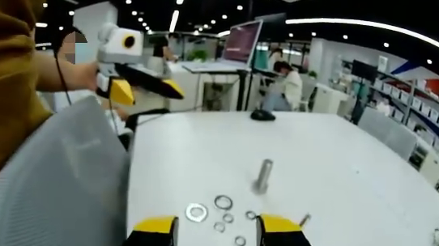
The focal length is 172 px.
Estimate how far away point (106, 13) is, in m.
2.47
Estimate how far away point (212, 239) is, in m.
0.21
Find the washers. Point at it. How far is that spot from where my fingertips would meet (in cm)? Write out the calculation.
Where the fingertips would meet: pixel (215, 219), depth ≈ 12.5 cm
Washers: pixel (195, 211), depth ≈ 25.8 cm
Forward = object depth - fingertip depth = 25.8 - 12.5 = 13.3 cm
Right of the fingertips ≈ -2.8 cm
Down from the fingertips ≈ 5.1 cm
Total distance = √(forward² + right² + down²) = √(13.3² + (-2.8)² + 5.1²) = 14.5 cm
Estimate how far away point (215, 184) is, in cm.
31.9
